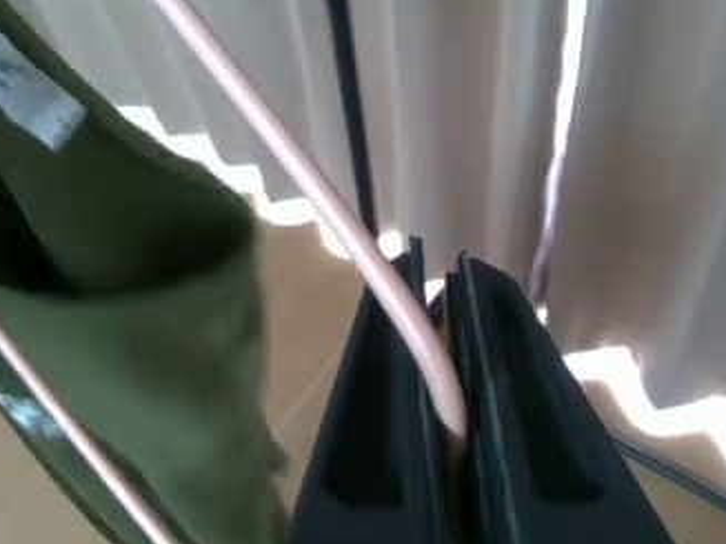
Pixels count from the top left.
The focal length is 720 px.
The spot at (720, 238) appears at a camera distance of 0.788 meters.
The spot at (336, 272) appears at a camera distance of 1.348 meters.
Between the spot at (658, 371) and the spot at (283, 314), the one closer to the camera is the spot at (658, 371).
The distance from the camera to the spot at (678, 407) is 1.074 meters.
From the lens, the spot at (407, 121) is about 0.926 meters away.
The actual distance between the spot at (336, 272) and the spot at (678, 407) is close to 0.631 meters.
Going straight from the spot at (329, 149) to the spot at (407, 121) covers 0.198 meters.
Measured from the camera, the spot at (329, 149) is 1.093 meters away.
